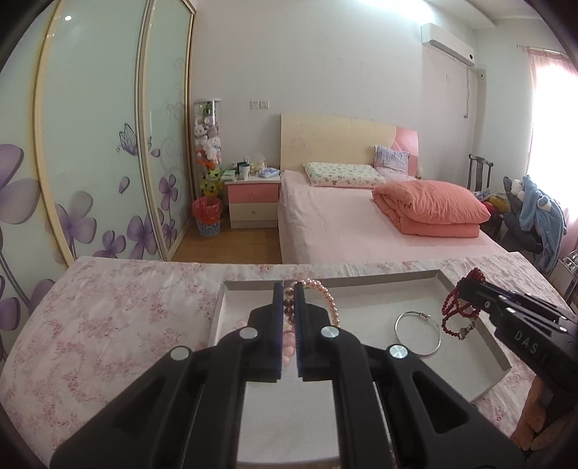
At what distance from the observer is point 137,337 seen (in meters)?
0.204

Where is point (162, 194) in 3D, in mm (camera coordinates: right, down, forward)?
(-916, -296, 1416)

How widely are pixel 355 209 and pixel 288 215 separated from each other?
42.5cm

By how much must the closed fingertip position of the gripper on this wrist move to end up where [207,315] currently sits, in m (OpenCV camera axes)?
(-0.101, 0.066, 0.123)

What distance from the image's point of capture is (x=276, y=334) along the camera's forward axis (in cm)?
8.2

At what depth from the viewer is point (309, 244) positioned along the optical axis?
1.002 meters

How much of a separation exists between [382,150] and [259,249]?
4.850 ft

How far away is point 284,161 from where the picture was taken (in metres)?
1.999

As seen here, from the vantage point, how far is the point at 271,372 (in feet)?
0.217

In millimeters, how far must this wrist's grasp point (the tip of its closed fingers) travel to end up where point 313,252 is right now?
829

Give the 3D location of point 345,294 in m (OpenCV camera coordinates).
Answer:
(0.077, 0.080, 0.284)

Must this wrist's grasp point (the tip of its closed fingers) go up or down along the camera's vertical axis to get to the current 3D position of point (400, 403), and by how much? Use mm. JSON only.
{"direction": "down", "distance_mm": 18}

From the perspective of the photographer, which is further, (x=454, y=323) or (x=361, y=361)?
(x=454, y=323)

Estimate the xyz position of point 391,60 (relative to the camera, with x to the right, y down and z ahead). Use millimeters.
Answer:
(1087, -1850, 1594)

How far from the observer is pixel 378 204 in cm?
142.7

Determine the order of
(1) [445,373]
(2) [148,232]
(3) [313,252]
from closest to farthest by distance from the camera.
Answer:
(1) [445,373], (3) [313,252], (2) [148,232]

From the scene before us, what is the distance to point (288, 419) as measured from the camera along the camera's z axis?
14.7 cm

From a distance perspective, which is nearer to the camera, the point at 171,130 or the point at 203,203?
the point at 171,130

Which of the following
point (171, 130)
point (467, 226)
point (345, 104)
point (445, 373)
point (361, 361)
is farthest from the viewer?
point (345, 104)

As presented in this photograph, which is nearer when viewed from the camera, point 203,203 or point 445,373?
point 445,373

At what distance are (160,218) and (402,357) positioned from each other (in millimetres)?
1650

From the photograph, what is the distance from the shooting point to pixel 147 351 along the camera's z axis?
19.2 centimetres

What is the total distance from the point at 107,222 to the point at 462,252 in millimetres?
1873

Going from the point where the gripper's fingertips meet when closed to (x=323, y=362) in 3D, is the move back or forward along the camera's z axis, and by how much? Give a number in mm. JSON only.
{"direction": "back", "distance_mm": 61}

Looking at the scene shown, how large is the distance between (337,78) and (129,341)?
233.9 centimetres

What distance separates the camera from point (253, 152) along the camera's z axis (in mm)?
2011

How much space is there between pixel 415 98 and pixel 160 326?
2.767 metres
